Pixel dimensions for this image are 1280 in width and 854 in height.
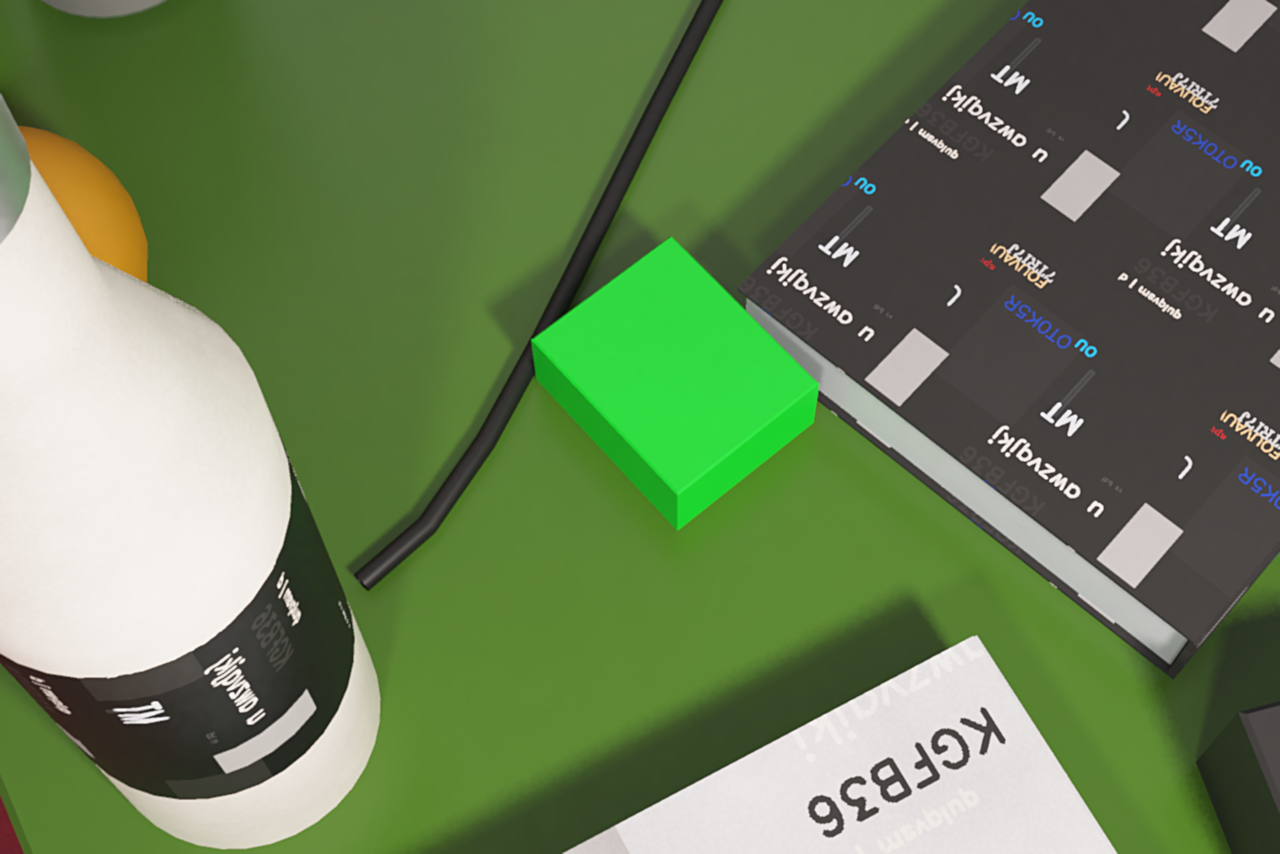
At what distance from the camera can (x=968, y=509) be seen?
0.46m

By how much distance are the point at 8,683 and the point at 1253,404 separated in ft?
0.93

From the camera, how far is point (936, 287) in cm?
45.5

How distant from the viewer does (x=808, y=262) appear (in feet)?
1.50

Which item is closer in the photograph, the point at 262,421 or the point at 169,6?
the point at 262,421

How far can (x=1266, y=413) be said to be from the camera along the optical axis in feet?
1.45

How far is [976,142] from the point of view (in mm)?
472

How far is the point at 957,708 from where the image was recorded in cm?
41.1

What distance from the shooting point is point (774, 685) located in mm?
439

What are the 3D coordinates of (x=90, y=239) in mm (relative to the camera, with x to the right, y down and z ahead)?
(-120, -41, 435)

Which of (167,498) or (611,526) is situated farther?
(611,526)

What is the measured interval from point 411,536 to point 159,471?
0.532 feet

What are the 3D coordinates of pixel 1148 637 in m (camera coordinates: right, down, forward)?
(0.111, 0.046, 0.437)

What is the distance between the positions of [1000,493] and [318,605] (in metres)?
0.15

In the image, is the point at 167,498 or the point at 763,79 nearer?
the point at 167,498

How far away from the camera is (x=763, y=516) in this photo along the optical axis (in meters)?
0.46

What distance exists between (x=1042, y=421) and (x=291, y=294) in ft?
0.59
